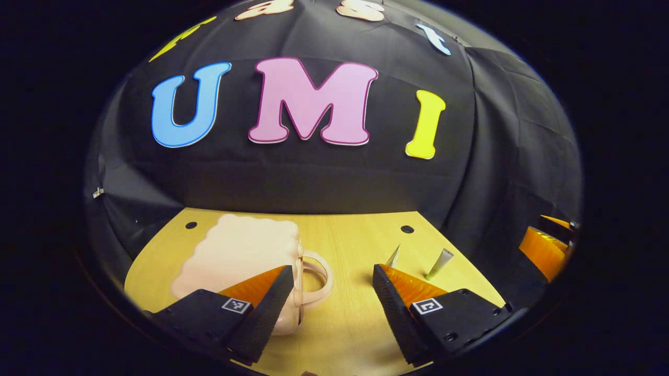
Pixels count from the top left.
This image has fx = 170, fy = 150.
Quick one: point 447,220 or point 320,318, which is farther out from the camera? Point 447,220
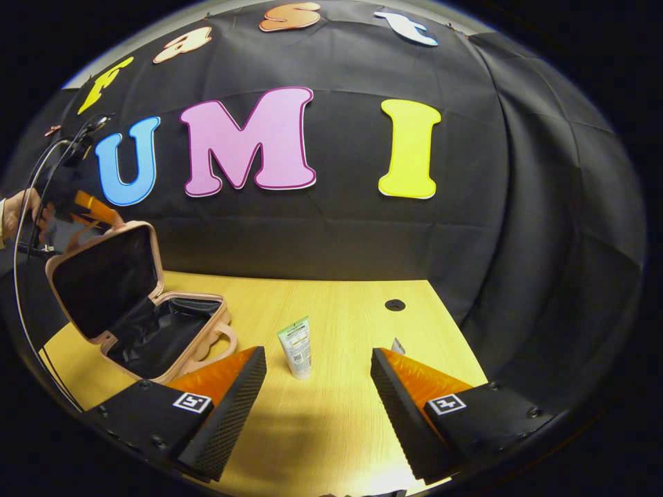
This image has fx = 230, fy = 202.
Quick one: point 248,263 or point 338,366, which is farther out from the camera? Point 248,263
